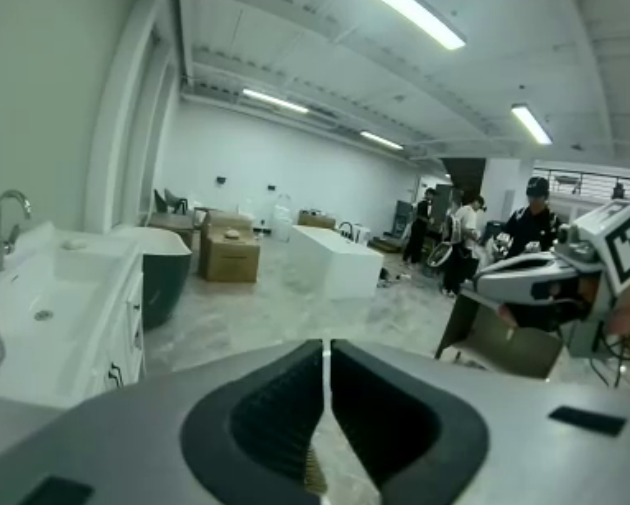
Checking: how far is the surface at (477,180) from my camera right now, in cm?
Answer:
455.7cm
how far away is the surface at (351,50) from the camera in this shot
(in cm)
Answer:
200.2cm
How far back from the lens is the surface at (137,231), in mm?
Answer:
2128mm
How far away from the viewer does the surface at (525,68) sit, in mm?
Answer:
1600mm
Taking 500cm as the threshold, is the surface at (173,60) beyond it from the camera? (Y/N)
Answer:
N
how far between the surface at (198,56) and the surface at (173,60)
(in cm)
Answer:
40.1cm
